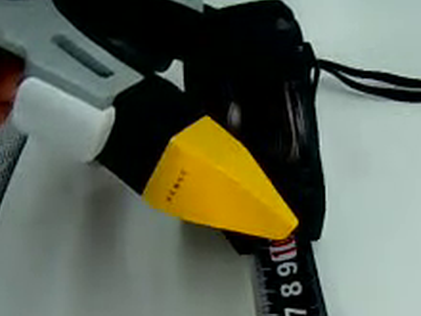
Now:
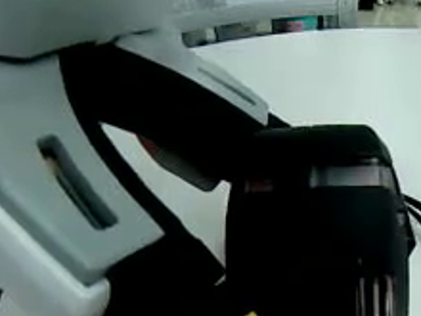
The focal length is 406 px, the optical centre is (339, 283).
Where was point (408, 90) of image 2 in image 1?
out of view
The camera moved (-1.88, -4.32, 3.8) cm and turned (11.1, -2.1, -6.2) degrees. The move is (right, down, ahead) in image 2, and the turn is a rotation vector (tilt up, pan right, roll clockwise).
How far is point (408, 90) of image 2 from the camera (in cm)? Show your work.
Match in image 1: out of view, so can't triangulate
Estimated depth ≈ 30.6 cm
